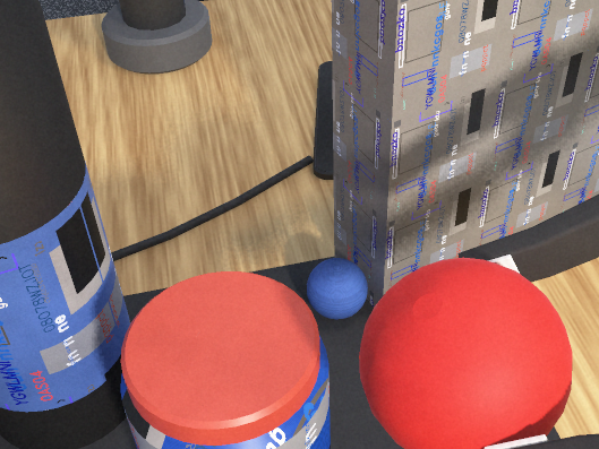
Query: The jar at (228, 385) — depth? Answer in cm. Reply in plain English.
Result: Estimated at 30.2 centimeters.
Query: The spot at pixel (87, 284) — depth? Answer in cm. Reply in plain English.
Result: Estimated at 37.4 centimeters.
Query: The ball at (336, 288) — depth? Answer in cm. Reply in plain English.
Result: Estimated at 46.6 centimeters.
